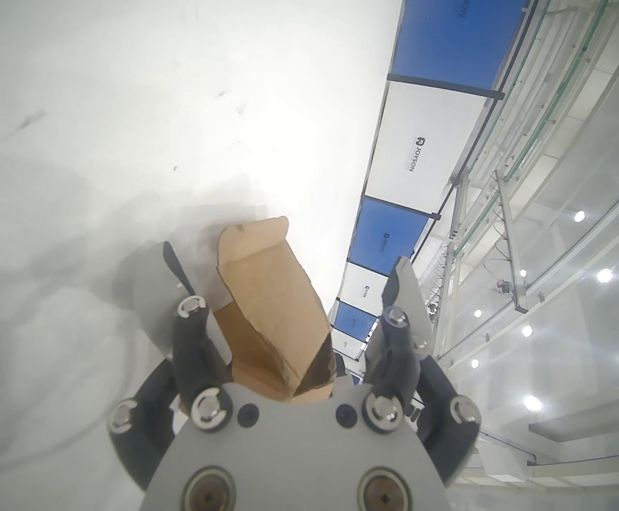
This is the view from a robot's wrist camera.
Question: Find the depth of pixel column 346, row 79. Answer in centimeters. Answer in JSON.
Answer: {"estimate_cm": 23.6}

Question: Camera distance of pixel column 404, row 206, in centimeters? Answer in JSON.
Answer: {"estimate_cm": 314.8}

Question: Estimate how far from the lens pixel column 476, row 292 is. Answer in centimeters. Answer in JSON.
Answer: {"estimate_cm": 545.0}

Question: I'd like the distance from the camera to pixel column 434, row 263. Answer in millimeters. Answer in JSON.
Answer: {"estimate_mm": 5940}

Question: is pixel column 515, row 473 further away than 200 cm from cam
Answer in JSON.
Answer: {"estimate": true}

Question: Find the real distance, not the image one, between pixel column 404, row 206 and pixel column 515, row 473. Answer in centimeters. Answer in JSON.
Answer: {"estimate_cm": 563.6}

